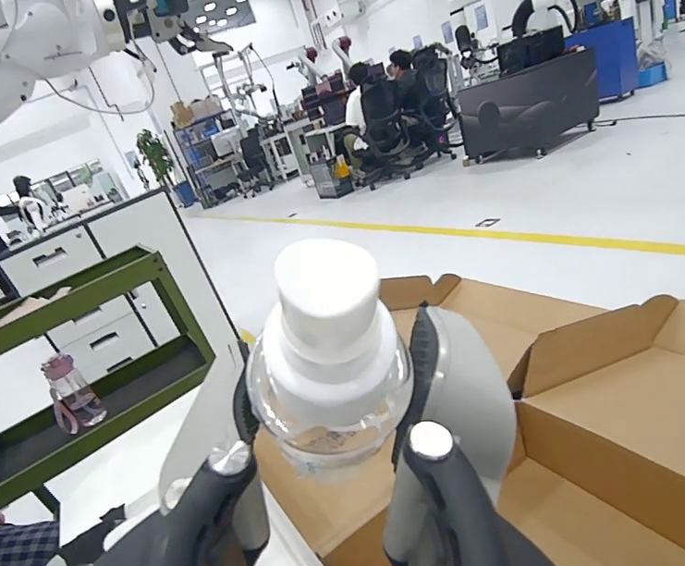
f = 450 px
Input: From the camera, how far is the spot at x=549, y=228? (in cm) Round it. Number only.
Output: 235
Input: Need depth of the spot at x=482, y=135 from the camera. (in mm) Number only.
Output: 3989
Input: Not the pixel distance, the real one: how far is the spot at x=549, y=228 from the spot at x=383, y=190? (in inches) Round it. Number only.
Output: 91
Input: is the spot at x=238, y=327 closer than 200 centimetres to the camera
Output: no
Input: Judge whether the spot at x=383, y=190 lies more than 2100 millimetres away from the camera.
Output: yes
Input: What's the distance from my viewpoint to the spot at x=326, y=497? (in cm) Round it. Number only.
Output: 43
